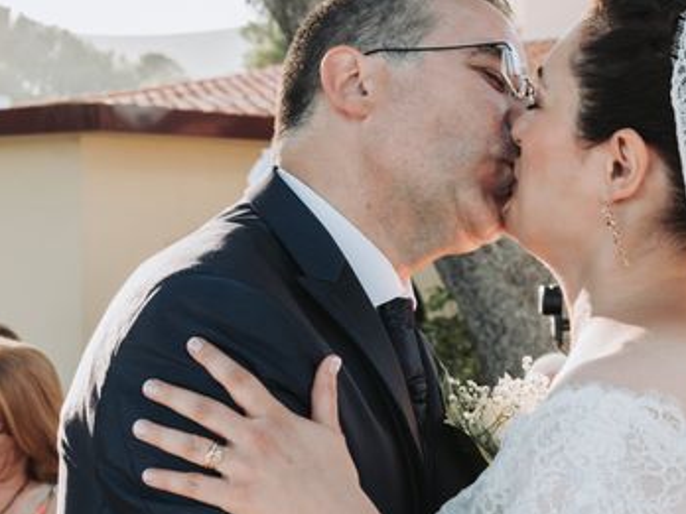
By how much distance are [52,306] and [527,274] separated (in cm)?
328

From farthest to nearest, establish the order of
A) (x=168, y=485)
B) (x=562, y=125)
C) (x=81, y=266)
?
(x=81, y=266) > (x=562, y=125) > (x=168, y=485)

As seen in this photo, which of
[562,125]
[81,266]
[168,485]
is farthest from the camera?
[81,266]

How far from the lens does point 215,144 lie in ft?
37.1

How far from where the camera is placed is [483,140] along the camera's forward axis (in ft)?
9.64

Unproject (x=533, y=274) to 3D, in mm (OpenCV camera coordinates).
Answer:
(946, 89, 8562)

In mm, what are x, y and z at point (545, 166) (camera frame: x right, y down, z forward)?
(327, -147, 2781)

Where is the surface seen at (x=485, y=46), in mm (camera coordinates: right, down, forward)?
(245, -362, 2946)

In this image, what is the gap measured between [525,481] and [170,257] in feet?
2.01

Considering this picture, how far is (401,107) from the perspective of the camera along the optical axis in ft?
9.45

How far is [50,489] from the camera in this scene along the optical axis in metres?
5.32

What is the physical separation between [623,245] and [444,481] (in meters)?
0.52

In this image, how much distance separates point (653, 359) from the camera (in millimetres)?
2531

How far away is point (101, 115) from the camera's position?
33.1 feet

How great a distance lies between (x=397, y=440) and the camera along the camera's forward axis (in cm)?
272

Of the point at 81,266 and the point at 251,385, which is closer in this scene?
the point at 251,385

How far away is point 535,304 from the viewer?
8.50 m

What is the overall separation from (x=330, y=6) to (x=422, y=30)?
0.57ft

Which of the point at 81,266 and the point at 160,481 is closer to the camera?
the point at 160,481

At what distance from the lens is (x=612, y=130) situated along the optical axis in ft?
8.87

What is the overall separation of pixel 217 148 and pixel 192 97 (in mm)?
8721

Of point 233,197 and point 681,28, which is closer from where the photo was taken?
point 681,28

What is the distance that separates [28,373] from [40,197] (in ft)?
16.5
